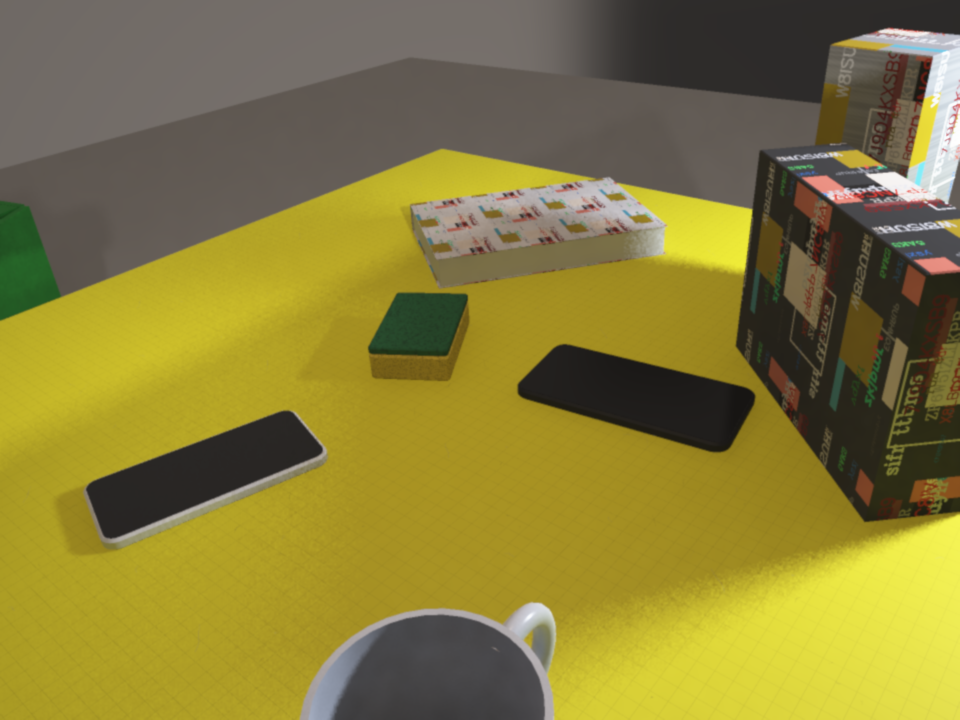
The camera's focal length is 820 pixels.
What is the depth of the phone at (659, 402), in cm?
57.7
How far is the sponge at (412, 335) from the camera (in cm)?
63.8
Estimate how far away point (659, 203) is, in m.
0.906
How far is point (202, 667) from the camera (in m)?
0.401
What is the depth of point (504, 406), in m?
0.581
